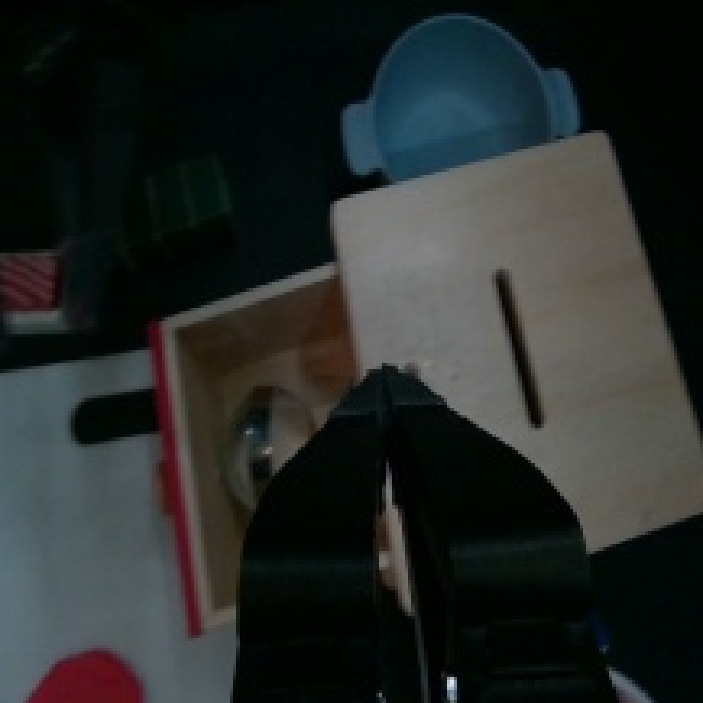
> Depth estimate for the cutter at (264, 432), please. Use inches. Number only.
11.1
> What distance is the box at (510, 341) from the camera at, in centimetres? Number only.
24.1
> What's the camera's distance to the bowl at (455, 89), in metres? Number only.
0.367
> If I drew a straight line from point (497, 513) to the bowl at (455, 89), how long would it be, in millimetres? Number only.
337
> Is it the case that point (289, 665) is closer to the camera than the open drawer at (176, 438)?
yes
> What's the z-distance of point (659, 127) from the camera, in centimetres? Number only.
39.8
